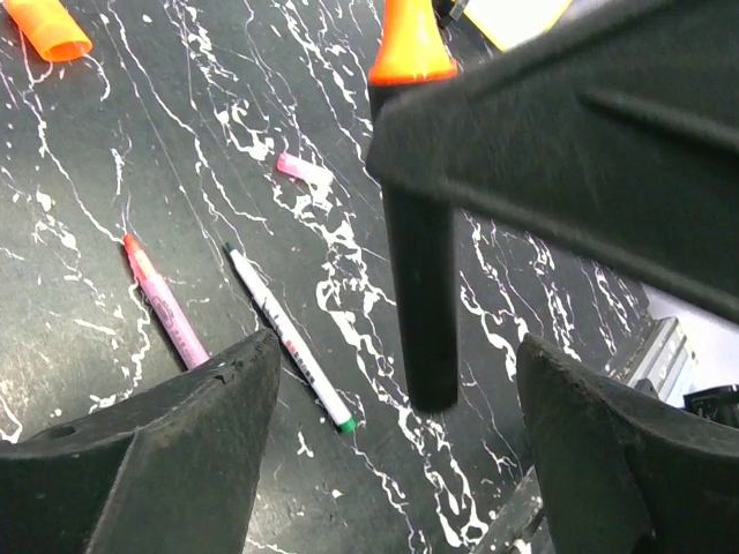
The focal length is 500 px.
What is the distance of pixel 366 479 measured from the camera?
12.19 inches

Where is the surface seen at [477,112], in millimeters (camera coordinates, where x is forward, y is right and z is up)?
(77, 17, 26)

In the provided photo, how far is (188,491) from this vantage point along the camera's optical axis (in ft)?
0.29

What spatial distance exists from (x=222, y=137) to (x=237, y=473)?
26.3 cm

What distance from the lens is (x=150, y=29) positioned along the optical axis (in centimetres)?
32.4

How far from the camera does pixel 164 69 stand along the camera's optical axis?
320mm

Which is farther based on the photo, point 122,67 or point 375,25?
point 375,25

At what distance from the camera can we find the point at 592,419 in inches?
3.42

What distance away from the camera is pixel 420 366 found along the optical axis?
0.11 meters

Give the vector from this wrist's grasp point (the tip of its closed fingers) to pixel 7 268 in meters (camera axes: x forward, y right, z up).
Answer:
(0.084, -0.170, 0.023)

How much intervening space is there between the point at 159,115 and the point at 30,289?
0.13m

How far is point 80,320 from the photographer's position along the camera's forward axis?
0.24 meters

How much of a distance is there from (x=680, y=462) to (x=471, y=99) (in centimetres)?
5.8

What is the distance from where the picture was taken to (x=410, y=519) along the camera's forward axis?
320 millimetres

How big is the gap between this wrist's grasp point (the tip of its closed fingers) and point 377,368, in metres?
0.20

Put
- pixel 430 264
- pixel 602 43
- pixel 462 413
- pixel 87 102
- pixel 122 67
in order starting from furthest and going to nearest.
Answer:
pixel 462 413 → pixel 122 67 → pixel 87 102 → pixel 430 264 → pixel 602 43

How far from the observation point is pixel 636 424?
7.6cm

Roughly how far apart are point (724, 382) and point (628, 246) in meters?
0.82

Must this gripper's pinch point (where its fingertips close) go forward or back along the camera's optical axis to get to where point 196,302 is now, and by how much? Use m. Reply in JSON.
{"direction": "forward", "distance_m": 0.133}

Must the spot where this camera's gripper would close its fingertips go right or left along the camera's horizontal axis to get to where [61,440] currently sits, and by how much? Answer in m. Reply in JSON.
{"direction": "left", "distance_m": 0.051}

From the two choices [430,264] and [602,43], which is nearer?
[602,43]

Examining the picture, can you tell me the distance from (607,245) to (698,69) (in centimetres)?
2.8

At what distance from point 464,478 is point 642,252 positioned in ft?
1.06

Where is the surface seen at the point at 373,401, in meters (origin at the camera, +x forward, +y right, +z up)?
(0.333, 0.003, -0.083)

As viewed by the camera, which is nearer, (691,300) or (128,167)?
(691,300)

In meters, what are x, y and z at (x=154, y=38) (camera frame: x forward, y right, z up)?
(0.323, -0.135, 0.150)

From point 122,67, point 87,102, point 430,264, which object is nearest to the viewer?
point 430,264
